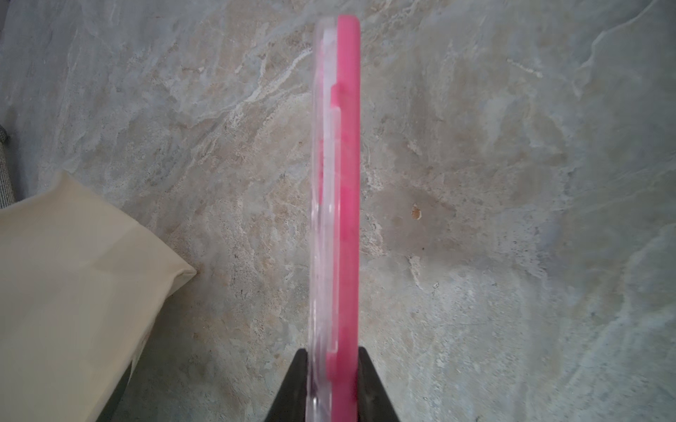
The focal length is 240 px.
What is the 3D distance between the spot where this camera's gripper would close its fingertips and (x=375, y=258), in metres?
0.11

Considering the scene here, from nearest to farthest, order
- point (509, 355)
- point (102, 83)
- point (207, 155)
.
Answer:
point (509, 355), point (207, 155), point (102, 83)

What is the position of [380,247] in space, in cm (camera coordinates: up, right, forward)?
(-2.0, 4.3, 19.7)

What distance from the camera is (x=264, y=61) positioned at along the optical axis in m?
0.26

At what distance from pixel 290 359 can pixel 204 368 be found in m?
0.10

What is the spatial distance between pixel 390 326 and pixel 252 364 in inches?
5.19

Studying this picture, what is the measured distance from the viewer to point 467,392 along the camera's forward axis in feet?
0.55

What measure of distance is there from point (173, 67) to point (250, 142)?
0.525ft

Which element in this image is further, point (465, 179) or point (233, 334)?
point (233, 334)

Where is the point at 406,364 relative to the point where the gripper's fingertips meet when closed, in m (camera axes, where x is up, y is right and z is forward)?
(-0.052, 0.059, 0.087)

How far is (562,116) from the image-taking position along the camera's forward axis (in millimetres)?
171

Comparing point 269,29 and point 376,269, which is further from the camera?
point 269,29

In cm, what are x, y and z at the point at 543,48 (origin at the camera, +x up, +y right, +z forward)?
(12.2, 16.3, 17.9)

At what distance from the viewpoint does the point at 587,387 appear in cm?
15.0

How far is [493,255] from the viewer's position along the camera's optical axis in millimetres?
173

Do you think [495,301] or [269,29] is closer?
[495,301]

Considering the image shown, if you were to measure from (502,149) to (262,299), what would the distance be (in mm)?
233

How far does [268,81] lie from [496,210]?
0.791 feet

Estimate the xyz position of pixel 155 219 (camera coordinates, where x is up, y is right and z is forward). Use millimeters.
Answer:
(2, -202, 277)

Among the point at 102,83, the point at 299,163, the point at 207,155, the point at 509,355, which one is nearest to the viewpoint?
the point at 509,355

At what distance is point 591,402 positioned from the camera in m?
0.15

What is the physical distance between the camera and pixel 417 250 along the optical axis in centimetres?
18.9

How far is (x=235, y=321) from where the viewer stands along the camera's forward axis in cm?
23.1

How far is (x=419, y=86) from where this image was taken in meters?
0.20

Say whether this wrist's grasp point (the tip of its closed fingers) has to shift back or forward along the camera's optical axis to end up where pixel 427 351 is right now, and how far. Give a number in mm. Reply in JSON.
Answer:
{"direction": "forward", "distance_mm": 84}

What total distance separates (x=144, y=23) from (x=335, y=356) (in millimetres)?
461

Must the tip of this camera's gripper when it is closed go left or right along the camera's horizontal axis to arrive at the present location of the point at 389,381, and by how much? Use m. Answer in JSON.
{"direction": "right", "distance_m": 0.047}
